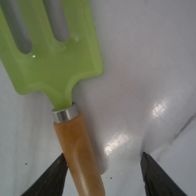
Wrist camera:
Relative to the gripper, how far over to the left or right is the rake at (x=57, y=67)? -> Best guess: 3.3 cm left.
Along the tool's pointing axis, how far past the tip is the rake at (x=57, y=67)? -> 1.3 cm more.
